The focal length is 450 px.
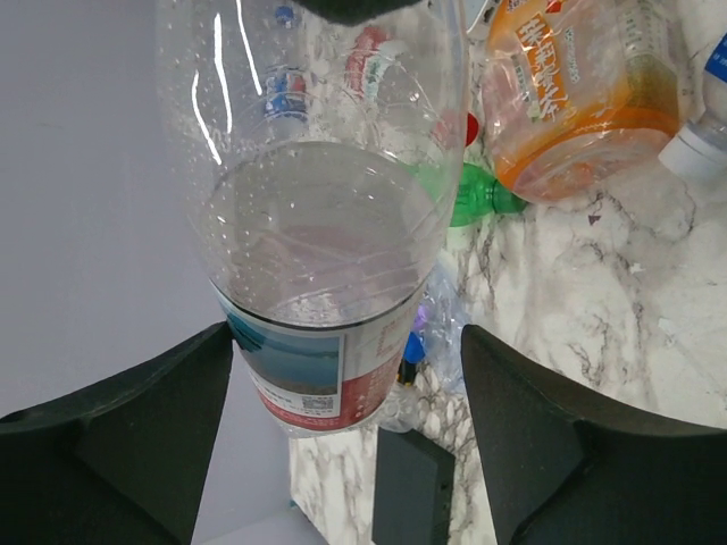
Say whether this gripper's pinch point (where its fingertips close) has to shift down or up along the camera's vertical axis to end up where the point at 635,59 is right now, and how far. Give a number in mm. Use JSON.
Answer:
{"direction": "up", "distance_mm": 139}

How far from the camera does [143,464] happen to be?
90 mm

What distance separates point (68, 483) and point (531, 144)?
0.305 m

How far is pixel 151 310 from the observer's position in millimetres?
655

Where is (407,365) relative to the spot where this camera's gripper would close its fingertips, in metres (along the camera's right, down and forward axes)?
(0.050, 0.076, 0.337)

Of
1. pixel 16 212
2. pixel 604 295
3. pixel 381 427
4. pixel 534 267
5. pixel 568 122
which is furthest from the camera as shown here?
pixel 16 212

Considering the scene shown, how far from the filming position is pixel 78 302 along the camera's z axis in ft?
1.971

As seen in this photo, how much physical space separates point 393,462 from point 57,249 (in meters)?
0.506

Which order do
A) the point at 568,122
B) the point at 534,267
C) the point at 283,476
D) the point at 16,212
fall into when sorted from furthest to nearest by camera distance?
1. the point at 283,476
2. the point at 16,212
3. the point at 534,267
4. the point at 568,122

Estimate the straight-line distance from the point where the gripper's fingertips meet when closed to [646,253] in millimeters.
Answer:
244

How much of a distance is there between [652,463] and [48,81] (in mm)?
705

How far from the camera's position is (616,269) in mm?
310

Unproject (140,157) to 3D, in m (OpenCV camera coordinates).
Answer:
(-0.316, -0.168, 0.615)

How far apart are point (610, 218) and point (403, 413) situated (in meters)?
0.286

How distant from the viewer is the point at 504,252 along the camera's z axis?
38.8 cm

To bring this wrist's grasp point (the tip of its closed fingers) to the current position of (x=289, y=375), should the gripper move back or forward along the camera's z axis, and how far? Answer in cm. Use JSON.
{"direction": "back", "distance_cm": 2.2}

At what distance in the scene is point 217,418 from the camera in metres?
0.135

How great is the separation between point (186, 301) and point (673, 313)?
62.0 cm

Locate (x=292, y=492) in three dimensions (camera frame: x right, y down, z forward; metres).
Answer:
(-0.134, 0.385, 0.795)

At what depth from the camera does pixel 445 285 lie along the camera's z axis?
448 millimetres

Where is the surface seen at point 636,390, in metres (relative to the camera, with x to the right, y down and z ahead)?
(0.186, 0.077, 0.304)

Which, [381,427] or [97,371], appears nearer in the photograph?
[381,427]

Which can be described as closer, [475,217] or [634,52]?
[634,52]

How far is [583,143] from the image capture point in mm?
259

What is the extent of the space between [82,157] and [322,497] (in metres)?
0.602

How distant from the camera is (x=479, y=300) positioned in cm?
41.4
